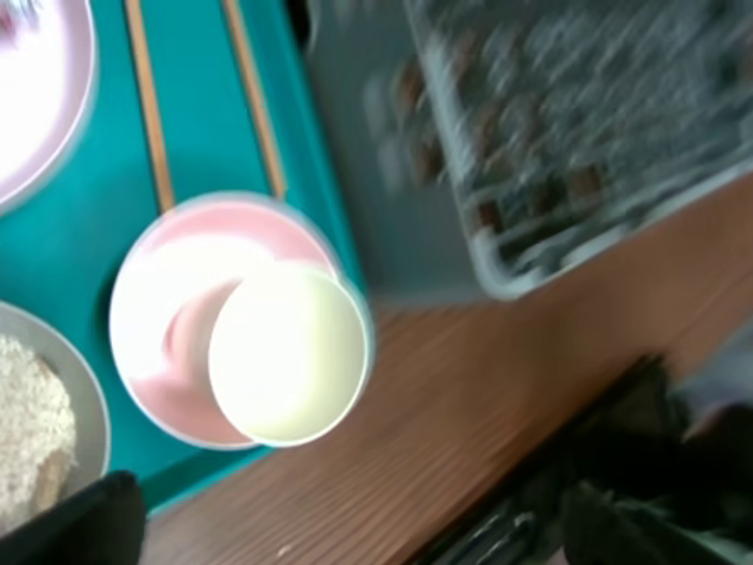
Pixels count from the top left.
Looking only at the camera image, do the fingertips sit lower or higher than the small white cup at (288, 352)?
lower
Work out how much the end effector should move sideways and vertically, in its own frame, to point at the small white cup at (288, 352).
3.9 cm to the left / 8.9 cm down
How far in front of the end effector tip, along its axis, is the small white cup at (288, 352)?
19.8 cm
